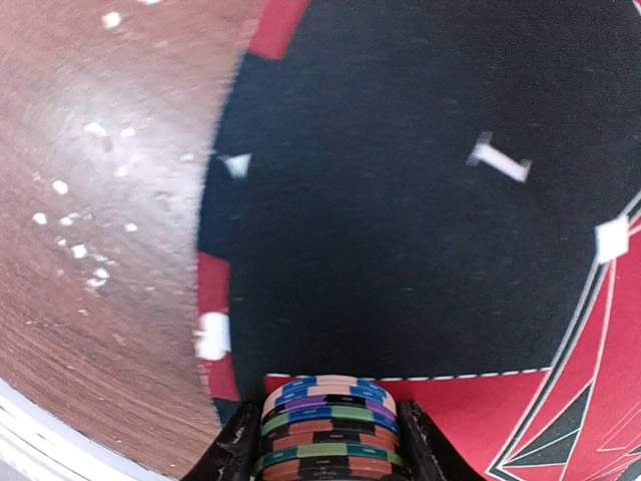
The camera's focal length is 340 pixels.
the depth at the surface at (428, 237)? 6.8 cm
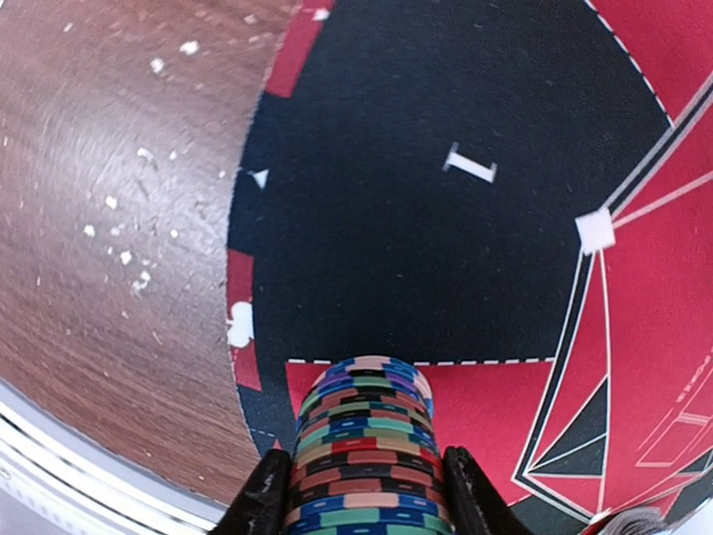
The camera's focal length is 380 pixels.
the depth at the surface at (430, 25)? 7.7 cm
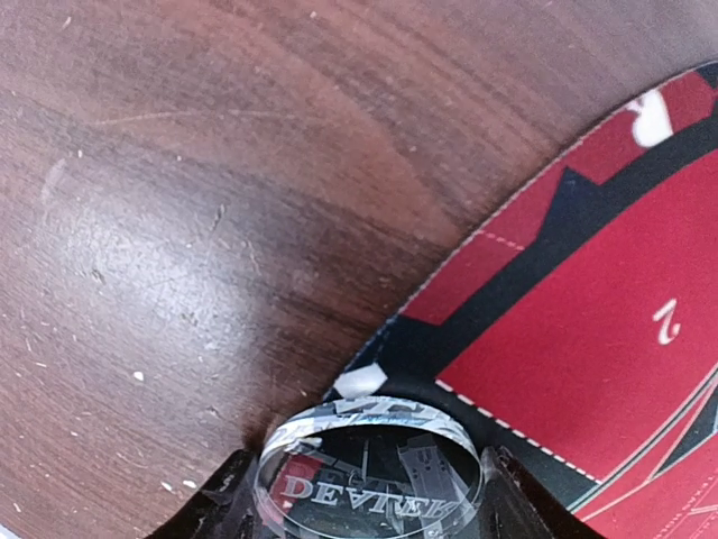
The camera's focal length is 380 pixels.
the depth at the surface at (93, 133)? 6.7 cm
